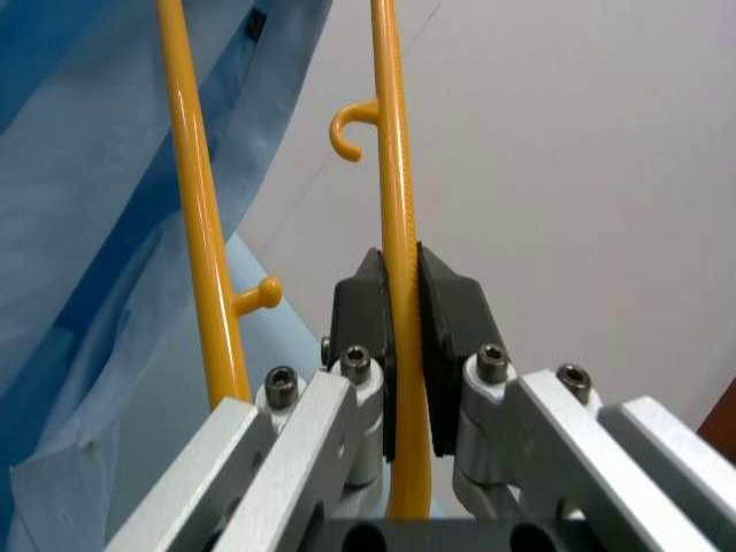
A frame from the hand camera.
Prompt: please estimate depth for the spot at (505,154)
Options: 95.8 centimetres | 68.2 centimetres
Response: 68.2 centimetres

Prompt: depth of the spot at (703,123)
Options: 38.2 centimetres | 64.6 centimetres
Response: 64.6 centimetres

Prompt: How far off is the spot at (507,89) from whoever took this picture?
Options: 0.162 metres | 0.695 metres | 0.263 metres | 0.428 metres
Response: 0.695 metres

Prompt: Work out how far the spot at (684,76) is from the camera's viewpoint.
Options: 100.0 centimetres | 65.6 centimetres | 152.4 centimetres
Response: 65.6 centimetres

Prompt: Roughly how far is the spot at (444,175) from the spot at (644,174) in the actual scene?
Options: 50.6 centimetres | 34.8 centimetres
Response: 34.8 centimetres

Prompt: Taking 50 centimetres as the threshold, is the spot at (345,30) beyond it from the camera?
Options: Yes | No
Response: Yes

